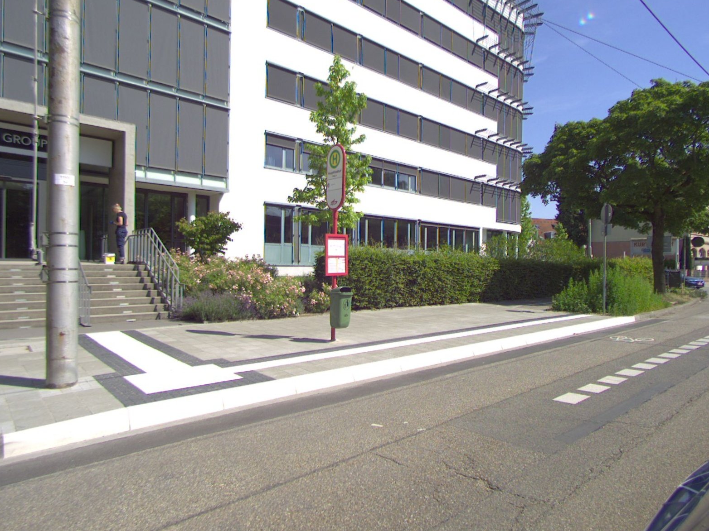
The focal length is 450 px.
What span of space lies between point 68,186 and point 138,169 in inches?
158

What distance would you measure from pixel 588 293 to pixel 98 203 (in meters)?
16.1

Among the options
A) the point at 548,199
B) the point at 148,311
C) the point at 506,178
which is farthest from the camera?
the point at 506,178

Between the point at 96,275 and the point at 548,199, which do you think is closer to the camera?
the point at 96,275

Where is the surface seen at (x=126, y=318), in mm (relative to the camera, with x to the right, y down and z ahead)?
(-5255, 1171, 10116)

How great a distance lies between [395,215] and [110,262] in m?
16.7

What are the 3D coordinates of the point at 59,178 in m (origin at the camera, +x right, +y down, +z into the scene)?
(-10.10, -2.88, 14.85)

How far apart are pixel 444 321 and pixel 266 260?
36.1 ft

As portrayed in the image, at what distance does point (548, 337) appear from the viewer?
10.3 m

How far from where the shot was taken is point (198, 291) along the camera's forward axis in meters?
10.6

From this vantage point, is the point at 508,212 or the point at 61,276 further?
the point at 508,212

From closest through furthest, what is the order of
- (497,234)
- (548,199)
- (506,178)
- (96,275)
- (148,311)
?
(148,311) < (96,275) < (548,199) < (497,234) < (506,178)

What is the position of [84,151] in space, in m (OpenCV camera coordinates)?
(-8.64, -3.50, 13.94)

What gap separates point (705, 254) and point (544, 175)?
55.7 m

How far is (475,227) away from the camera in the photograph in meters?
31.6

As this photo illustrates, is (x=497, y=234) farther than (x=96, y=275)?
Yes

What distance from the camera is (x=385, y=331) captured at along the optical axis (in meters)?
9.52

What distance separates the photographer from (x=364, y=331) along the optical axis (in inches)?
375

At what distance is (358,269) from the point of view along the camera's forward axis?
1317 centimetres

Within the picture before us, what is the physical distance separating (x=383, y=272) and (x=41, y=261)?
915 centimetres

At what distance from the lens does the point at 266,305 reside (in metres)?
10.9

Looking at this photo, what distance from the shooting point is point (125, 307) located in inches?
409

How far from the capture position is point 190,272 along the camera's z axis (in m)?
11.9
